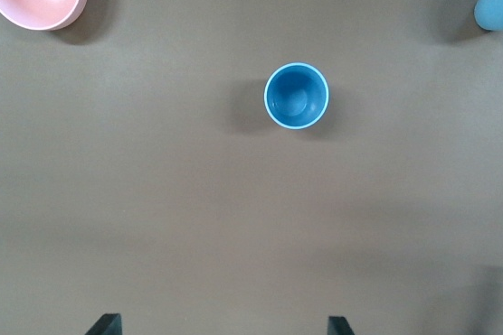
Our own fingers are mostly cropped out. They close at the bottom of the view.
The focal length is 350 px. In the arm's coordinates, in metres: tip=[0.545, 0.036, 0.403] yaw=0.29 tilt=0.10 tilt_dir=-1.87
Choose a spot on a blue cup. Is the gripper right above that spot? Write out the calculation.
Blue cup: at (296, 89)
Where the gripper would land: (256, 183)
Error right in the image ≈ 0.061 m
Error up in the image ≈ 0.144 m
Image right, in the arm's axes = (cos(yaw), sin(yaw)) = (cos(0.29), sin(0.29)) = (0.958, 0.286)
Image up, in the arm's axes = (-sin(yaw), cos(yaw)) = (-0.286, 0.958)
Move = error right × image right + error up × image up = 0.061 × (0.958, 0.286) + 0.144 × (-0.286, 0.958) = (0.017, 0.155) m
Target = tip + move = (0.545, 0.036) + (0.017, 0.155) = (0.562, 0.191) m
Length of the move = √(0.017² + 0.155²) = 0.156 m
Lined up (within 0.02 m)? 0.156 ≥ 0.02, so no
